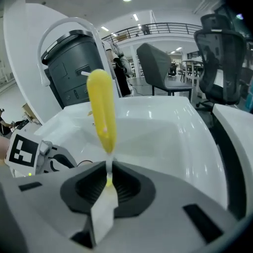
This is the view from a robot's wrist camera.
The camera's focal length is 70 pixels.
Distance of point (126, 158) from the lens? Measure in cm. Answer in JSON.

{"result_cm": 28.8}

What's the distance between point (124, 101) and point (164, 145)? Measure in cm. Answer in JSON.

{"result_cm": 20.6}

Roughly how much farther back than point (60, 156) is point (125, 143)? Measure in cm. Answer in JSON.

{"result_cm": 13.9}

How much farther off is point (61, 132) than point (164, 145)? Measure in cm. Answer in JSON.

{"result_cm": 8.3}

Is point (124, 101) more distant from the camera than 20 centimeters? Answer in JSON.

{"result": true}

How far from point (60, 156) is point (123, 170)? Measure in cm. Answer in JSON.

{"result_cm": 18.7}

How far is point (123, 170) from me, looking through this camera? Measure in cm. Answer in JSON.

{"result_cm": 7.7}

